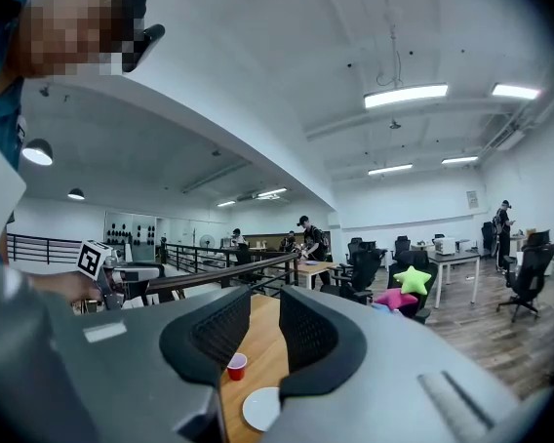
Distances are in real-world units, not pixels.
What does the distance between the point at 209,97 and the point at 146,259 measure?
7.789m

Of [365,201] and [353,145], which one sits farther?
[365,201]

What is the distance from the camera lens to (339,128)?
266.9 cm

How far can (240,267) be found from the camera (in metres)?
1.215

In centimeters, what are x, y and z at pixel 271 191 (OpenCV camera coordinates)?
(-19.2, -109.1, 530.0)

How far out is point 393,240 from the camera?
439.3 centimetres

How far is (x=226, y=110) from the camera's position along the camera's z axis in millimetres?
1101

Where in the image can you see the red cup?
[237,366]

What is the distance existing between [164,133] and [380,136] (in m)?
5.183

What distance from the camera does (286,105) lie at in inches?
89.90

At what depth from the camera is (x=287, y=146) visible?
2138 mm

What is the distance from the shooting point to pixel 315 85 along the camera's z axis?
6.199ft

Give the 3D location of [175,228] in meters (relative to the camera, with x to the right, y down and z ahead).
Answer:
(-4.394, 0.348, 5.541)

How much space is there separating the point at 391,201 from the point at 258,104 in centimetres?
513.5

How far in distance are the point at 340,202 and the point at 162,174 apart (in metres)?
6.789

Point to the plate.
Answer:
(260, 409)

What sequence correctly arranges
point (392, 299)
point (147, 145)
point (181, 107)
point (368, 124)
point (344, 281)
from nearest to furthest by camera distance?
point (181, 107) < point (392, 299) < point (344, 281) < point (368, 124) < point (147, 145)

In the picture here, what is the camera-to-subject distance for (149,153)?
3.102m

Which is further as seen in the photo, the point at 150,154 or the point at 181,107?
the point at 150,154
